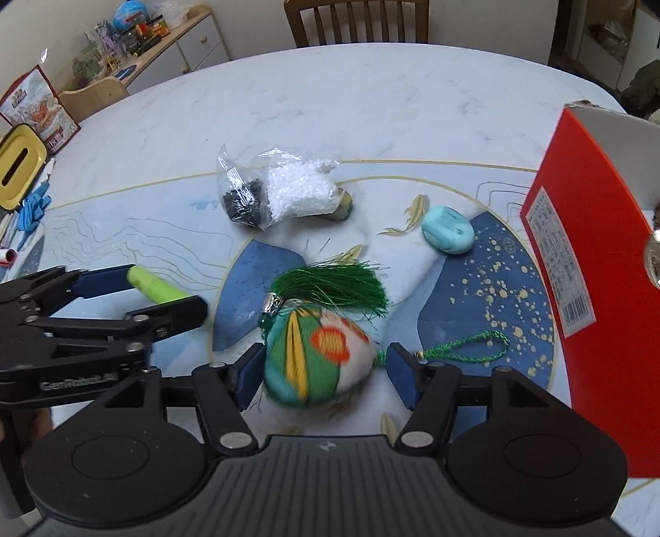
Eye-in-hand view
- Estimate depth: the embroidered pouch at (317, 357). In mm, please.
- From where the picture was taken, the embroidered pouch at (317, 357) is about 133 mm away.
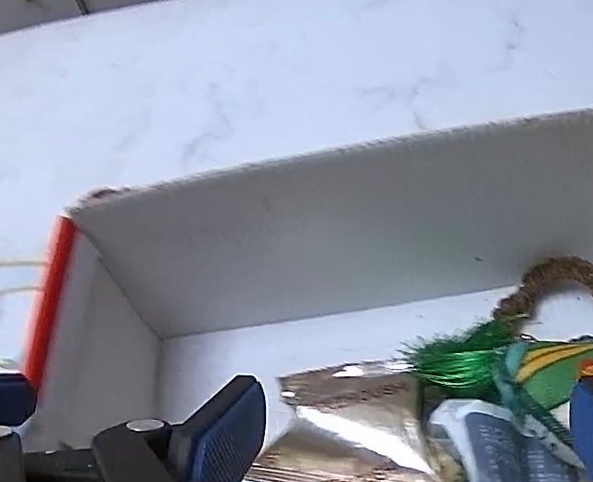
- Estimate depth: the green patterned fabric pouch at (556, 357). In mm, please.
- From where the picture was taken, the green patterned fabric pouch at (556, 357) is about 241 mm away.
